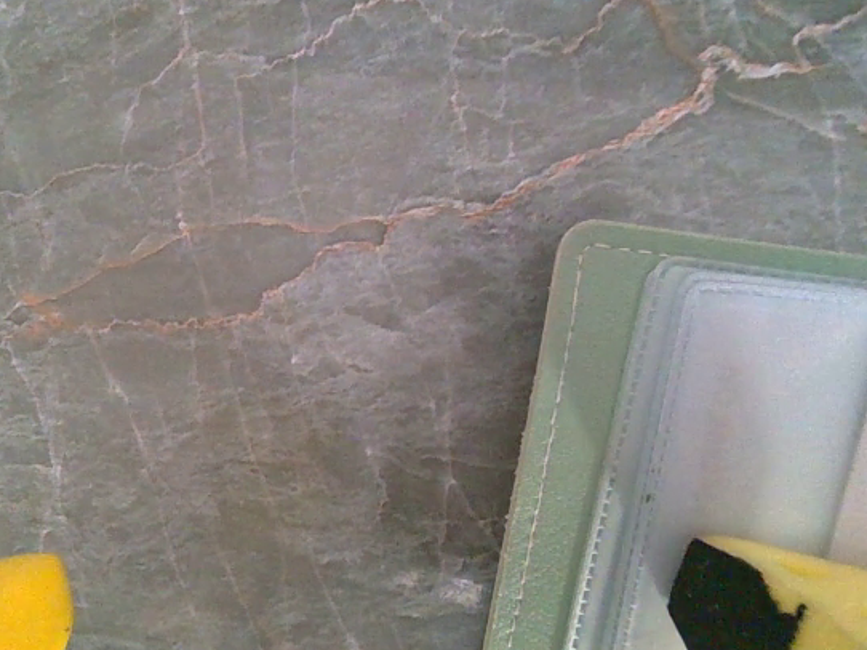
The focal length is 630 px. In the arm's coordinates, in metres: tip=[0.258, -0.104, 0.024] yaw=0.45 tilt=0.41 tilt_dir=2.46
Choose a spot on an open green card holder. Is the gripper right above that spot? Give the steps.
Open green card holder: at (549, 477)
Spot straight below the gripper: (393, 526)
Offset right in the picture ≈ 0.026 m
Offset up in the picture ≈ 0.012 m
Picture right, in the arm's axes = (cos(yaw), sin(yaw)) = (cos(0.45), sin(0.45)) = (0.900, 0.435)
Picture up, in the arm's axes = (-sin(yaw), cos(yaw)) = (-0.435, 0.900)
Move = offset right · picture right + offset up · picture up = 0.026 · (0.900, 0.435) + 0.012 · (-0.435, 0.900) = (0.018, 0.022) m
New position = tip + move = (0.258, -0.104) + (0.018, 0.022) = (0.276, -0.082) m
Length of the move = √(0.018² + 0.022²) = 0.028 m
Lined up (within 0.02 m)? 0.028 ≥ 0.02, so no
